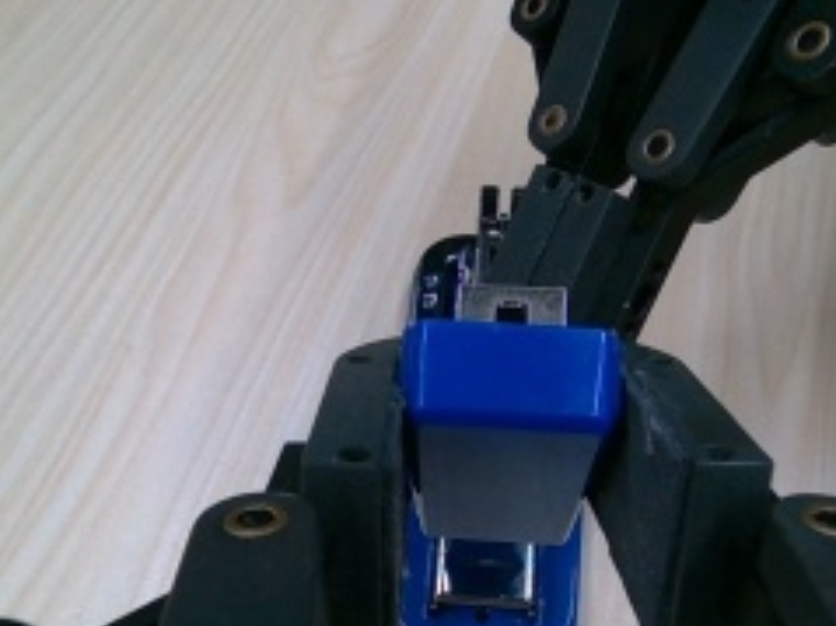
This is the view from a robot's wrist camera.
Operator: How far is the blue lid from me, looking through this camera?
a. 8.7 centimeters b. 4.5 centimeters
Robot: a
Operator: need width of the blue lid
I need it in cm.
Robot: 1.1 centimeters
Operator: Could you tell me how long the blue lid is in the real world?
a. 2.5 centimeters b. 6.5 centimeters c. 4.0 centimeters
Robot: a
